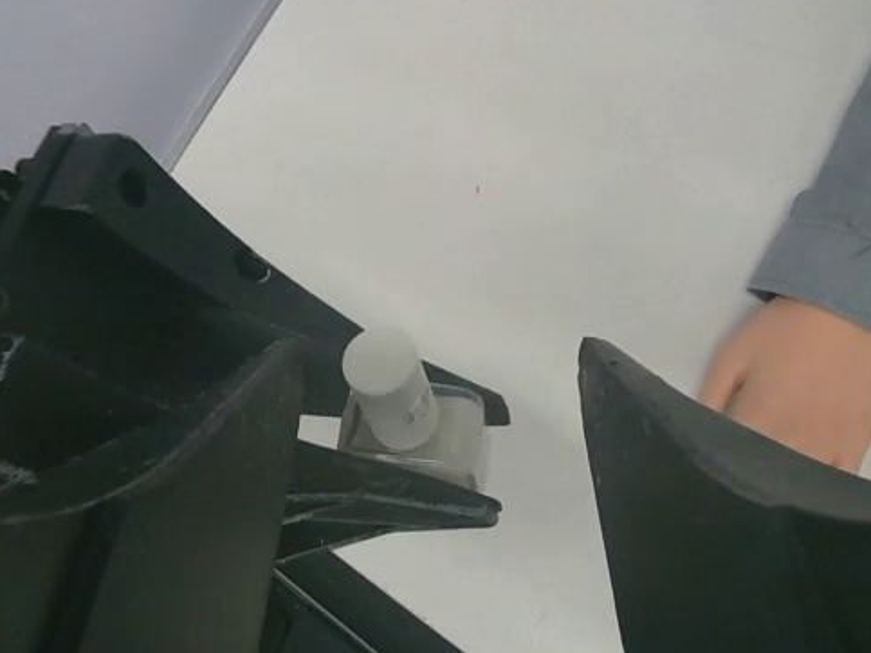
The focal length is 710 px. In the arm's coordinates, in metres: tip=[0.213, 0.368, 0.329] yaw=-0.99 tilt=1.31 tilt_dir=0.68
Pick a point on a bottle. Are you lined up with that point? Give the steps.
Bottle: pixel (410, 423)
Spot straight below the gripper: (439, 357)
Offset right in the image ≈ -0.010 m
Offset up in the image ≈ -0.011 m
Image right, in the arm's axes = (cos(yaw), sin(yaw)) = (cos(-0.99), sin(-0.99)) = (0.549, -0.836)
Image up, in the arm's axes = (-sin(yaw), cos(yaw)) = (0.836, 0.549)
Move = offset right × image right + offset up × image up = -0.010 × (0.549, -0.836) + (-0.011) × (0.836, 0.549) = (-0.015, 0.002) m
New position = tip + move = (0.213, 0.368) + (-0.015, 0.002) = (0.198, 0.370) m
Length of the move = √((-0.015)² + 0.002²) = 0.015 m
Lined up (within 0.02 m)? 0.015 < 0.02, so yes
